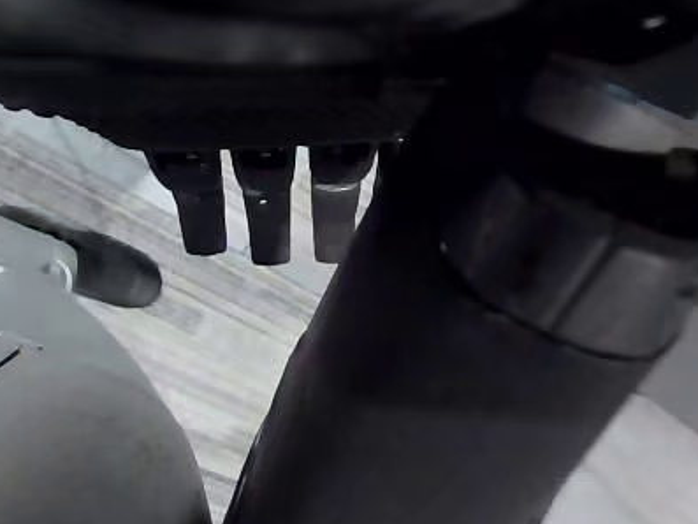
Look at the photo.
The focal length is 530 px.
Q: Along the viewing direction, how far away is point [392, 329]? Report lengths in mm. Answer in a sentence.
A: In camera coordinates, point [392, 329] has a depth of 61 millimetres.
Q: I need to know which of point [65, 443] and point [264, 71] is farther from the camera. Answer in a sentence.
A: Comparing point [264, 71] and point [65, 443], the more distant object is point [65, 443].
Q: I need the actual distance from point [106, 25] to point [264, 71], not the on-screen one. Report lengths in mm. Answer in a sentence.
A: The 3D distance between point [106, 25] and point [264, 71] comes to 18 millimetres.
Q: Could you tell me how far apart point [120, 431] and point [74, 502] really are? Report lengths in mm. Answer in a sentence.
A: The direct distance between point [120, 431] and point [74, 502] works out to 34 millimetres.
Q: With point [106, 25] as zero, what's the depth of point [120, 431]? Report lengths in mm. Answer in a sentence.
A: Point [120, 431] sits deeper in the scene than point [106, 25], by 92 millimetres.
